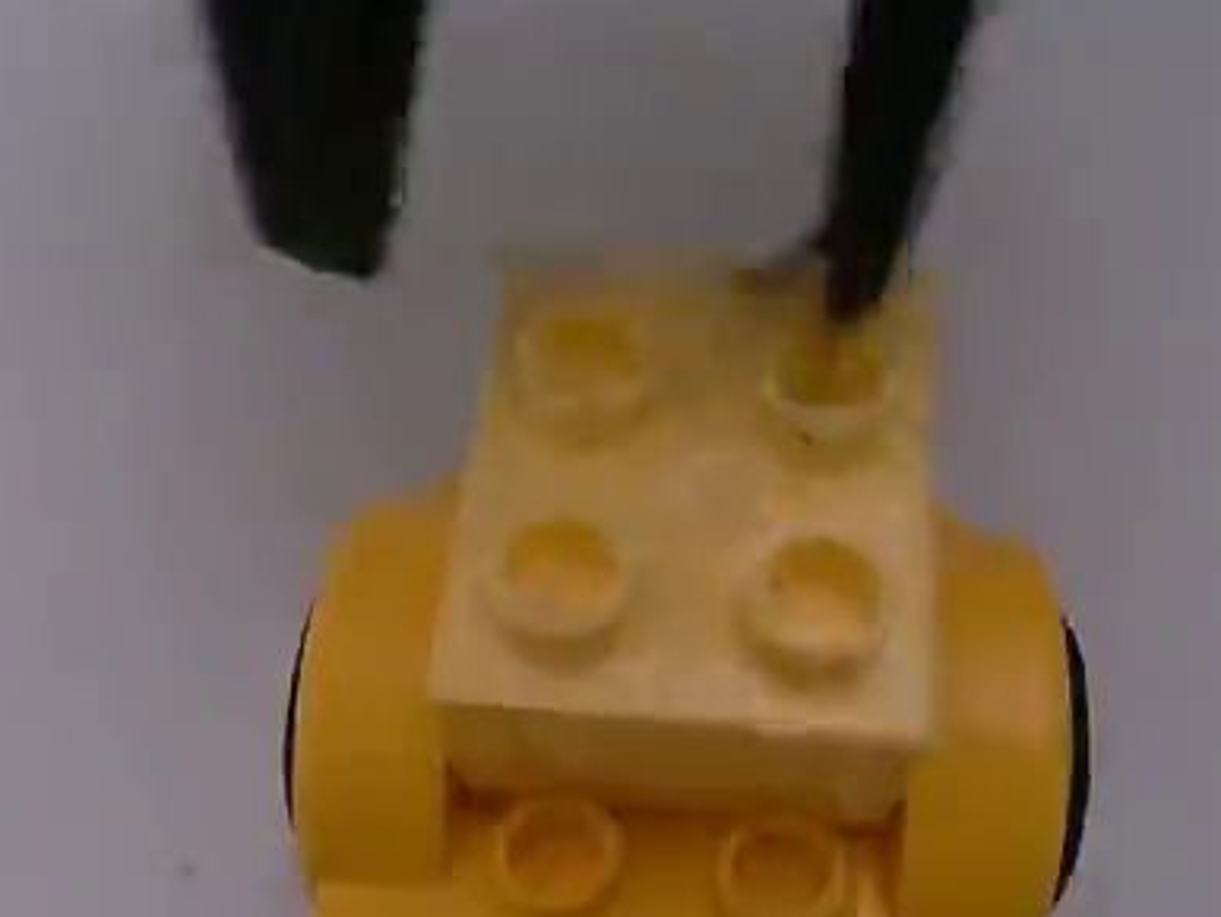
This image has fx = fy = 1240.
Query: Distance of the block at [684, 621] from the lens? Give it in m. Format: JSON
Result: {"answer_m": 0.081}
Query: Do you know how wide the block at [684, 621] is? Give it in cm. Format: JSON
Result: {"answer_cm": 3.3}
